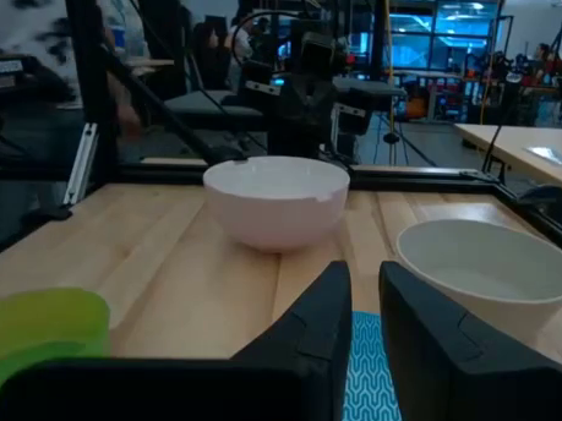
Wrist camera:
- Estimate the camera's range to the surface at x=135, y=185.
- 29.8 in
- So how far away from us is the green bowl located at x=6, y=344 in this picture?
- 13.4 in
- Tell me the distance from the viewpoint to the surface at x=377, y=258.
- 19.5 in
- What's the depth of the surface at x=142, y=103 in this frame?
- 28.2 in
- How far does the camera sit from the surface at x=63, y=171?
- 30.4 in
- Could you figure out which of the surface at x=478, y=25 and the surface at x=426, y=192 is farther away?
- the surface at x=478, y=25
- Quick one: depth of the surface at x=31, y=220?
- 23.3 in
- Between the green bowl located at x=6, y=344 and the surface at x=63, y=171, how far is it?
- 19.6 in
